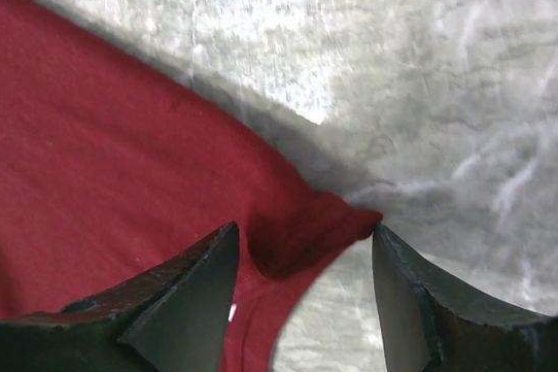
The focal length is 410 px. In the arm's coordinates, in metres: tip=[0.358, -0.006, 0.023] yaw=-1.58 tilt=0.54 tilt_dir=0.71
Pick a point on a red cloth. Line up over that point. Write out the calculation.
Red cloth: at (111, 167)
Where the gripper would land: (309, 226)
Gap right in the picture ~ -0.095 m
Gap up in the picture ~ 0.009 m
Picture right, in the arm's axes = (cos(yaw), sin(yaw)) = (cos(-1.58), sin(-1.58)) = (-0.009, -1.000)
Picture up, in the arm's axes = (-sin(yaw), cos(yaw)) = (1.000, -0.009)
Move = gap right * picture right + gap up * picture up = -0.095 * (-0.009, -1.000) + 0.009 * (1.000, -0.009) = (0.010, 0.095) m
Goal = tip + move = (0.358, -0.006) + (0.010, 0.095) = (0.368, 0.089) m
Length of the move = sqrt(0.010**2 + 0.095**2) = 0.096 m
Lined up before moving (within 0.02 m)? 0.096 >= 0.02, so no
